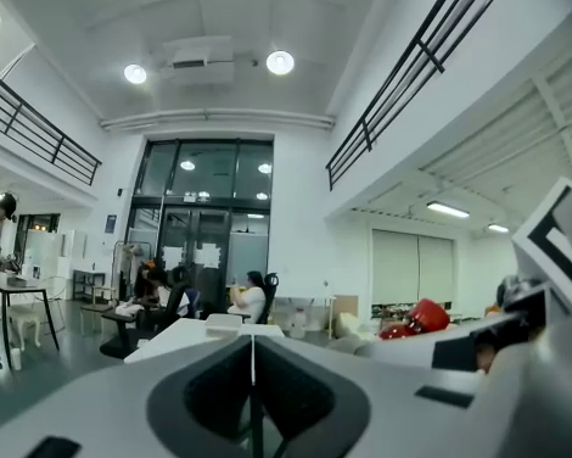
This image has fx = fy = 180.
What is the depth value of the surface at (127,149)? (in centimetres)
Maybe 355.3 cm.

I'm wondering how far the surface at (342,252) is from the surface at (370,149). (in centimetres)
About 217.6 cm.

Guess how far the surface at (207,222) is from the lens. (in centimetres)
384.2 cm or so.

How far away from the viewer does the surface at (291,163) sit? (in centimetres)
I'd say 427.9 cm.

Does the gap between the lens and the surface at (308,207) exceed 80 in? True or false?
true

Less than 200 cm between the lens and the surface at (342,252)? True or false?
false

